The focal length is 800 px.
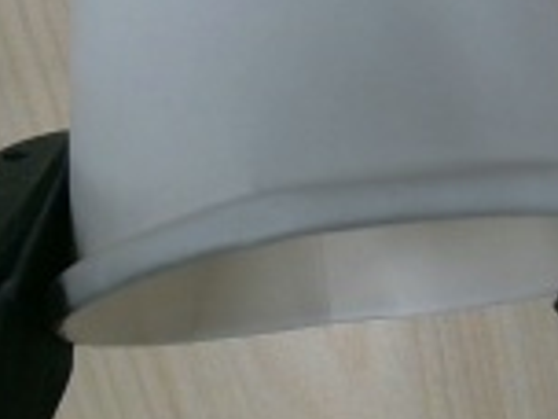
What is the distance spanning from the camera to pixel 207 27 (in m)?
0.060

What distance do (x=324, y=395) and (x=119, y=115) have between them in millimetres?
145

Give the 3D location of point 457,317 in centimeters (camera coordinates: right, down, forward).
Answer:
(3.9, 2.4, 18.1)

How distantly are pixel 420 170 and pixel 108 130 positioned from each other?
0.084 ft

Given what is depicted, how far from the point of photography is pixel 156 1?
63mm

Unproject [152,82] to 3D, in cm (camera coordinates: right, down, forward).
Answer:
(-1.0, -1.0, 6.1)

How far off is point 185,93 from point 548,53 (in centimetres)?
3.0

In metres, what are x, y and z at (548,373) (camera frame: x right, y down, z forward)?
(0.059, 0.035, 0.179)

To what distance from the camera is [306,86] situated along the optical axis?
0.187 feet

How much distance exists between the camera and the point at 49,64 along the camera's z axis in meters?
0.185

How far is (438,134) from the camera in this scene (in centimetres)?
5.7

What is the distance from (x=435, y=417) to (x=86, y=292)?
0.140m

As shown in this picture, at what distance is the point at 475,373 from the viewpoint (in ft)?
0.604

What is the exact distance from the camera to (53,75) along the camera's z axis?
7.30 inches

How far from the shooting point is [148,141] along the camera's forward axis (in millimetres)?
60

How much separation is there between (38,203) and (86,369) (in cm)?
14.5

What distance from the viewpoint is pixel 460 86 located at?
5.9cm
